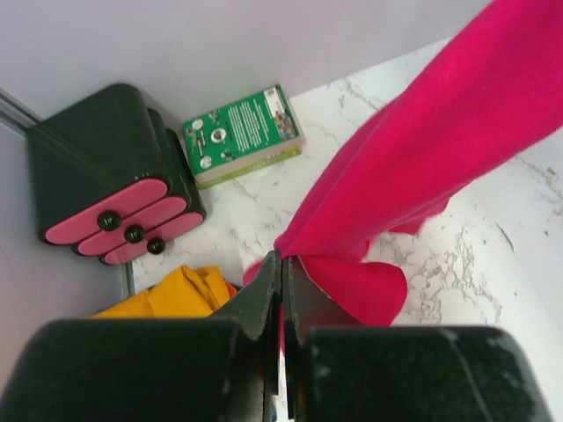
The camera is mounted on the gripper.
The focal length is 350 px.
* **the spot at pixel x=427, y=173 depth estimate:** 14.9cm
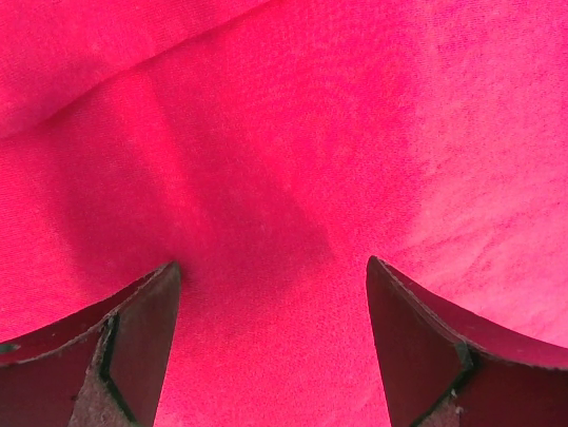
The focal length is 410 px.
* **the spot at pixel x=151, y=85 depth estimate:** 13.0cm
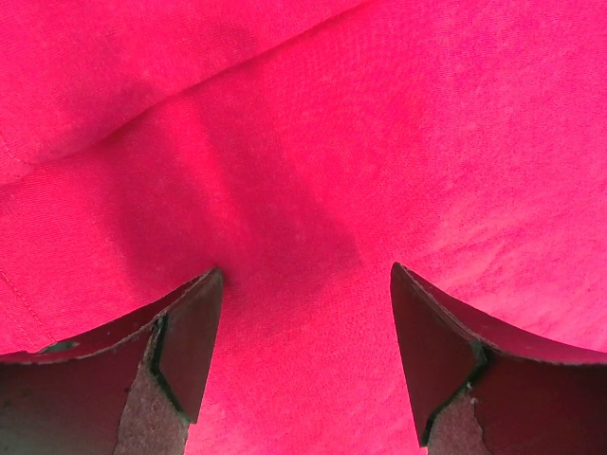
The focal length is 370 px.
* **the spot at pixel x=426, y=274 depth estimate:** 17.0cm
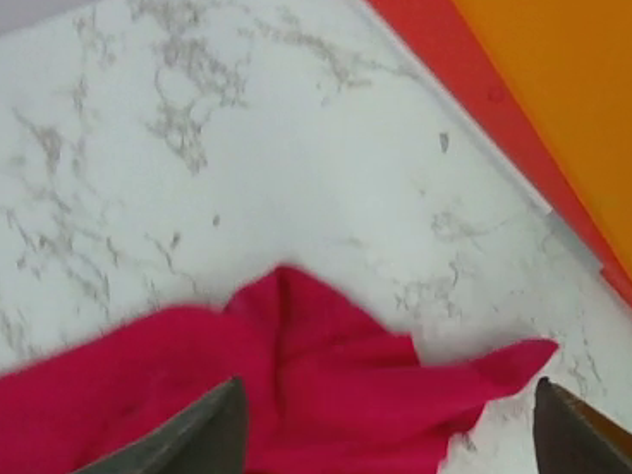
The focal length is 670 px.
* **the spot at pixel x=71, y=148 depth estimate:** 43.6cm
